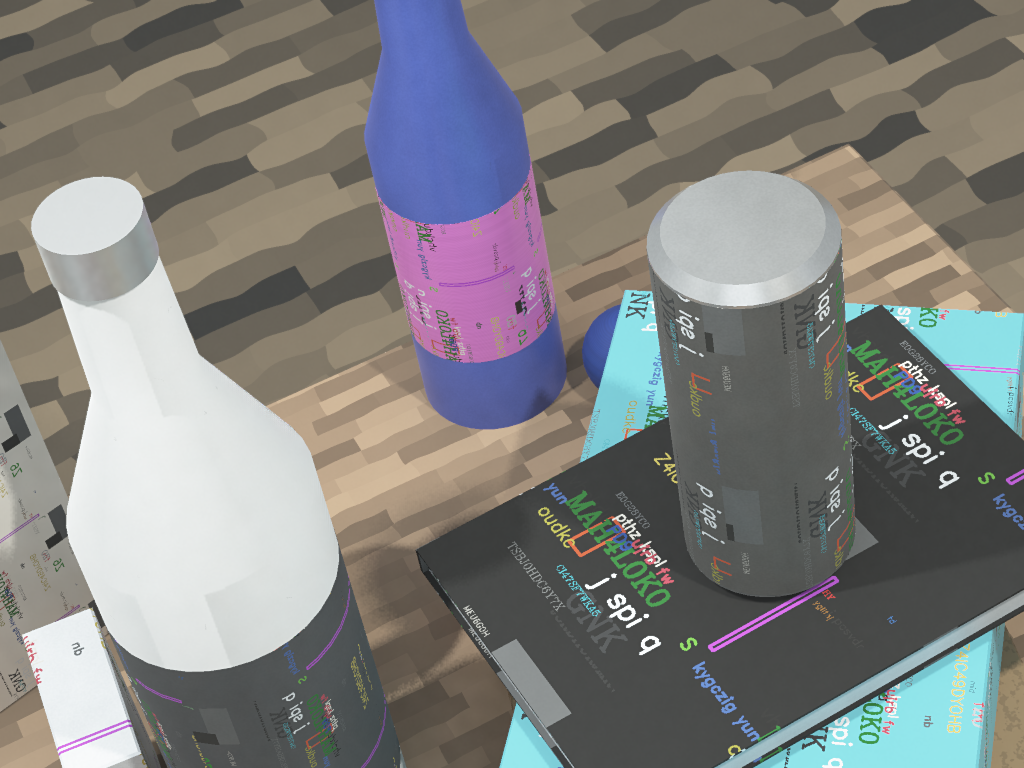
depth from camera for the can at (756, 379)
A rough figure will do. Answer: roughly 636 millimeters
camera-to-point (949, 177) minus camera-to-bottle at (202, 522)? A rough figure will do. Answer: roughly 1226 millimeters
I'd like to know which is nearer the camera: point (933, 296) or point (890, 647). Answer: point (890, 647)
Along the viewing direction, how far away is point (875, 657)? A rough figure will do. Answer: roughly 691 millimeters
